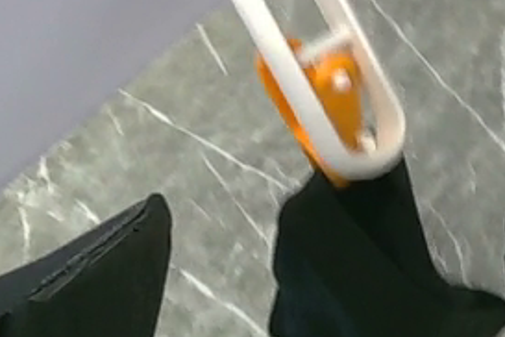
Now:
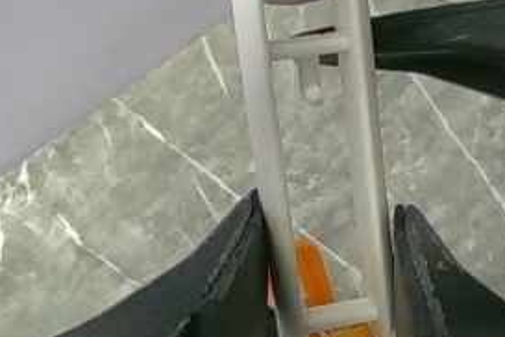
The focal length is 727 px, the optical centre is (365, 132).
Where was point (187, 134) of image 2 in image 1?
[192, 114]
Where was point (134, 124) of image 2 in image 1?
[141, 112]
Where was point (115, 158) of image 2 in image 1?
[127, 144]
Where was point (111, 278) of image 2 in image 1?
hidden
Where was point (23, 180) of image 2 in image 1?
[42, 174]
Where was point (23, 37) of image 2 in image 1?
[25, 33]
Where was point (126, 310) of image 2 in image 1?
on the gripper
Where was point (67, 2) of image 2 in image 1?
out of view
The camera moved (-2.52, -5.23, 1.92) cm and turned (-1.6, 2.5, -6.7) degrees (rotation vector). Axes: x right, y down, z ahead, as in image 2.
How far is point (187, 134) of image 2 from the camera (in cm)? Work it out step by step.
In image 1: (192, 114)
Lens distortion: small
With the camera's turn undone = (192, 114) rotated by (1.6, -2.5, 6.7) degrees = (162, 71)
Disparity in y = 71 - 134 = -63 px
Pixels from centre = 71 - 132 = -61 px
Depth = (focal length * move down - pixels from centre * move ahead) / disparity = (727 * (-5.23) - (-61) * 1.92) / (-63) = (-3802.21 - (-117.12)) / (-63) = -3685.09 / (-63) = 58.5 cm
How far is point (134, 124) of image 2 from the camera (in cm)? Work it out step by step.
In image 1: (141, 112)
Lens distortion: small
With the camera's turn undone = (141, 112) rotated by (1.6, -2.5, 6.7) degrees = (111, 63)
Disparity in y = 63 - 124 = -61 px
Pixels from centre = 63 - 132 = -69 px
Depth = (focal length * move down - pixels from centre * move ahead) / disparity = (727 * (-5.23) - (-69) * 1.92) / (-61) = (-3802.21 - (-132.48)) / (-61) = -3669.73 / (-61) = 60.2 cm
